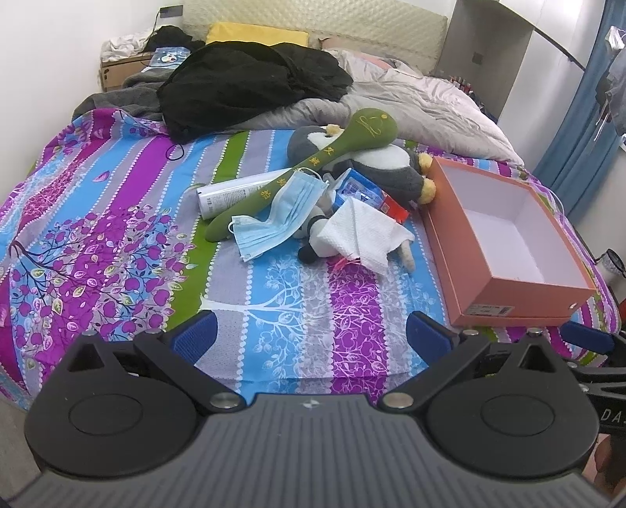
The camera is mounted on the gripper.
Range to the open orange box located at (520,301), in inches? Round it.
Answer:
14 in
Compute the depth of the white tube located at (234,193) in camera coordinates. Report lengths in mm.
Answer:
490 mm
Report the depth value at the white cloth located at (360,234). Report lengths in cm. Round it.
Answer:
45 cm
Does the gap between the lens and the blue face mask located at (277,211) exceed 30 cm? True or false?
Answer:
True
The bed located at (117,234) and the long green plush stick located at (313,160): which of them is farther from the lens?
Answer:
The long green plush stick
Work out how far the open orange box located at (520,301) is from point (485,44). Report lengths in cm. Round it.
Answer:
229 cm
